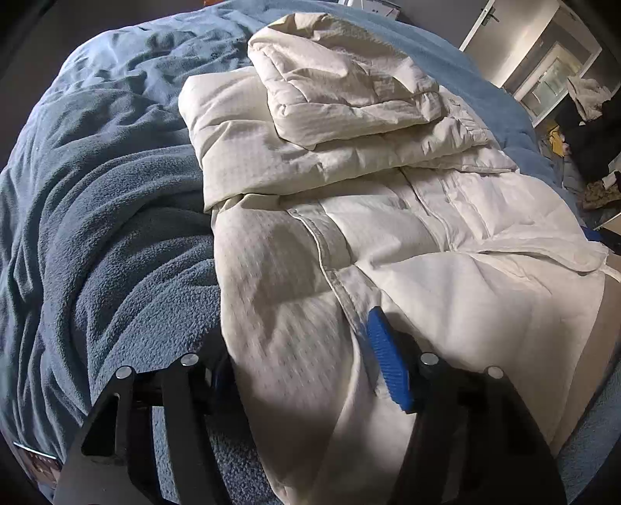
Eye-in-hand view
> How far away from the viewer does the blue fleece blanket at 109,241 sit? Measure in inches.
5.0
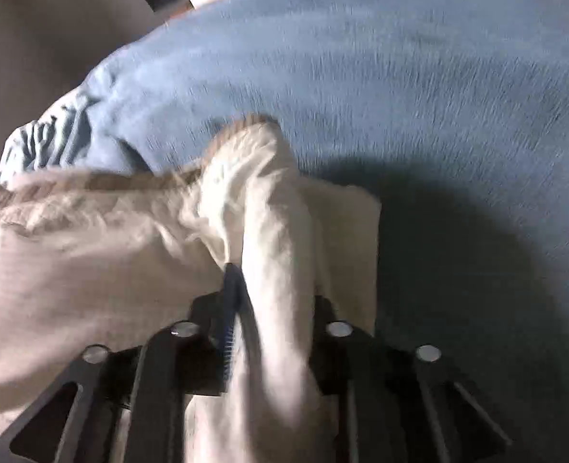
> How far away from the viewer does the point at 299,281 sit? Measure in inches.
3.5
